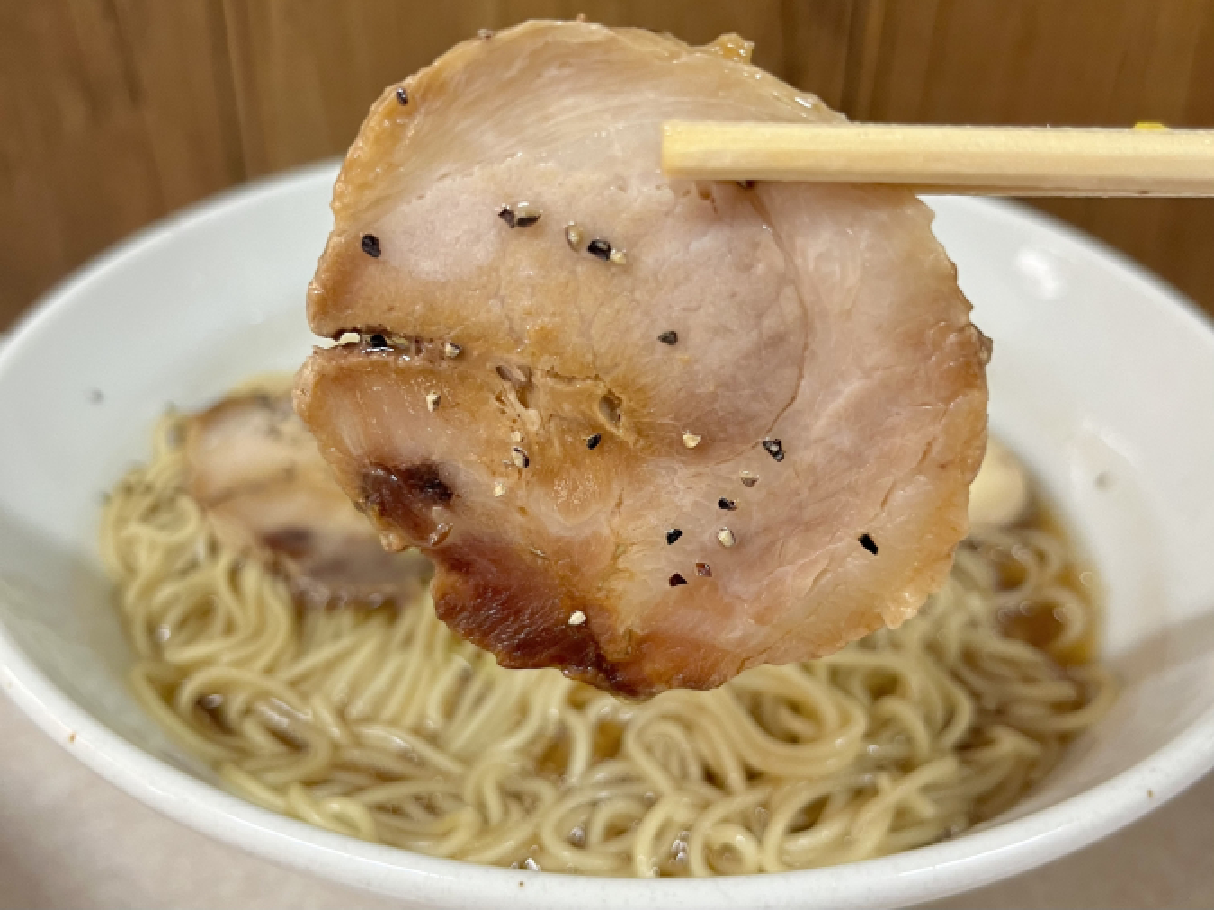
farther from camera: the noodle nest than the grilled pork slice located at [635, 367]? Answer: yes
farther from camera: the surface at [1047, 565] than the surface at [502, 490]? Answer: yes
Calculate the distance from the noodle nest located at [576, 741] to the surface at [155, 382]. A rough figure will do. Answer: The direct distance between the noodle nest located at [576, 741] and the surface at [155, 382] works out to 11 cm.
How far does the camera sit from the surface at [155, 382]? A rough figure will do. Answer: The depth of the surface at [155, 382] is 26 cm.
What is the distance between the camera and the surface at [202, 544]? A rough figure will do. Answer: Seen from the camera, the surface at [202, 544] lies at a depth of 25 cm.
Find the distance between the surface at [502, 490] and the surface at [202, 544]. A rough figure will do. Answer: The direct distance between the surface at [502, 490] and the surface at [202, 544] works out to 10 cm.
